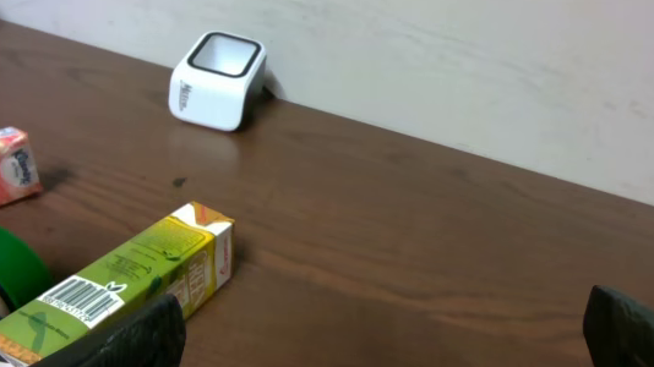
Shifting the gripper to the camera's left: is that moving closer to the barcode at <80, 297>?
A. no
B. yes

B

The barcode at <80, 297> lands on which side, left or right, if the image is flipped top-to-bottom?
A. left
B. right

A

Which way should I slide the picture under the crop box to centre the green packet at <175, 261>, right or left?
A. right
B. left

A

